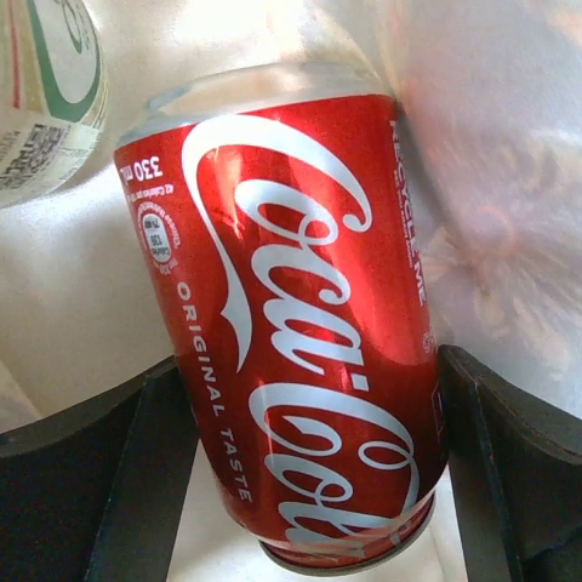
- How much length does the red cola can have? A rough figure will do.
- 120 mm
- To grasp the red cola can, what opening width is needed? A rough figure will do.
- 61 mm
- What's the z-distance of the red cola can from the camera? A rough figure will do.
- 90 mm
